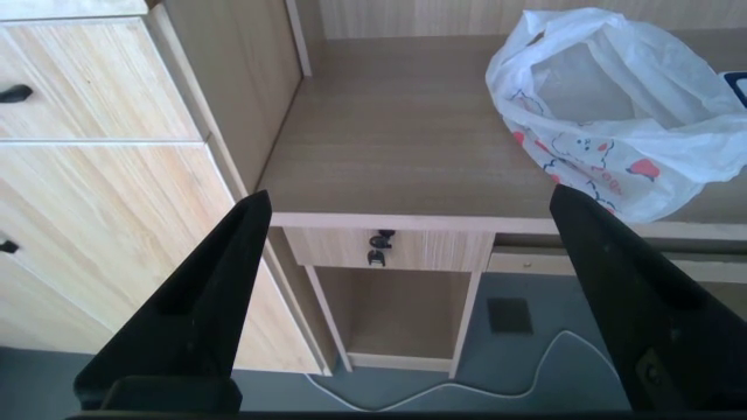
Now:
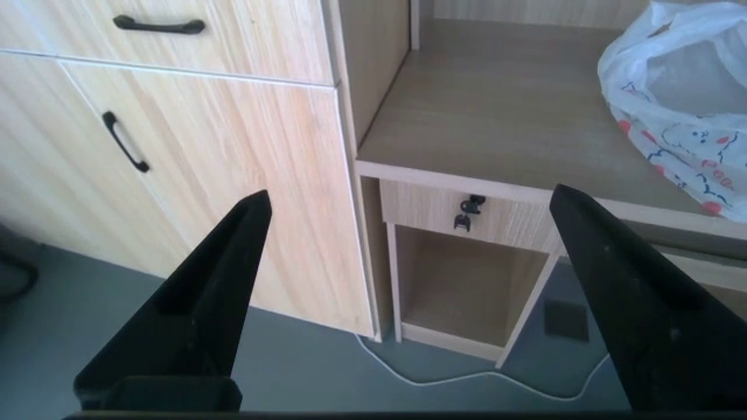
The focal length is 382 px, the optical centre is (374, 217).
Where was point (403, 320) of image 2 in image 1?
[348, 350]
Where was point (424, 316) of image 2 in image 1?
[369, 343]
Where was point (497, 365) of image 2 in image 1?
[451, 375]
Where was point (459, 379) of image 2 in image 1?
[415, 398]
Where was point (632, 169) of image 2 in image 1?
[531, 181]
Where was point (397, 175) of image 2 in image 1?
[299, 221]
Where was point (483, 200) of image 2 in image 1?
[392, 233]
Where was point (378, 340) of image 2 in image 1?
[328, 374]
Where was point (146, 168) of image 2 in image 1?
[14, 248]
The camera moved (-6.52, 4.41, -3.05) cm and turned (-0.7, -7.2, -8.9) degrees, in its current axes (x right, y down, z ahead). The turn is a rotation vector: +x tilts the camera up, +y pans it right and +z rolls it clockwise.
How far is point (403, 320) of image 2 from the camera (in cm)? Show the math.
Same point in image 1: (348, 350)
Lens distortion: small
Corrected for the turn = (348, 350) rotated by (0.7, 7.2, 8.9) degrees = (376, 342)
Shift in x = 376 - 403 = -27 px
Pixels from centre = 376 - 374 = 2 px
Depth = (focal length * move right - pixels from centre * move ahead) / shift = (382 * (-6.52) - 2 * (-3.05)) / (-27) = (-2490.64 - (-6.1)) / (-27) = -2484.54 / (-27) = 92.0 cm
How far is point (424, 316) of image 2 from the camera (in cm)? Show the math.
Same point in image 1: (369, 343)
Lens distortion: small
Corrected for the turn = (369, 343) rotated by (0.7, 7.2, 8.9) degrees = (398, 340)
Shift in x = 398 - 424 = -26 px
Pixels from centre = 398 - 374 = 24 px
Depth = (focal length * move right - pixels from centre * move ahead) / shift = (382 * (-6.52) - 24 * (-3.05)) / (-26) = (-2490.64 - (-73.2)) / (-26) = -2417.44 / (-26) = 93.0 cm
